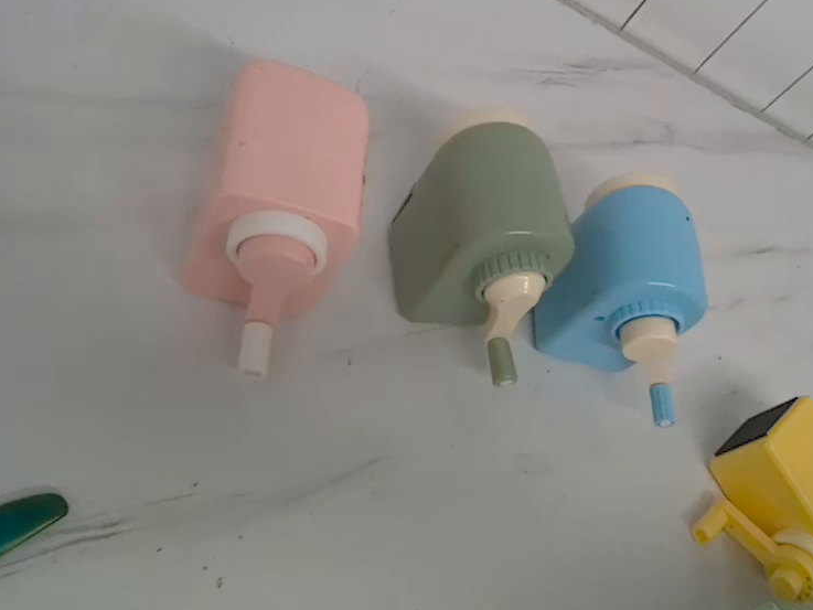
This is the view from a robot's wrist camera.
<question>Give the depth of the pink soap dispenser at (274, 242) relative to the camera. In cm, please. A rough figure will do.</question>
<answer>26 centimeters.</answer>
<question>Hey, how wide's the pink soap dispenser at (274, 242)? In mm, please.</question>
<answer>53 millimeters.</answer>
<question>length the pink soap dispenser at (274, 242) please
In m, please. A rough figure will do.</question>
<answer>0.11 meters.</answer>
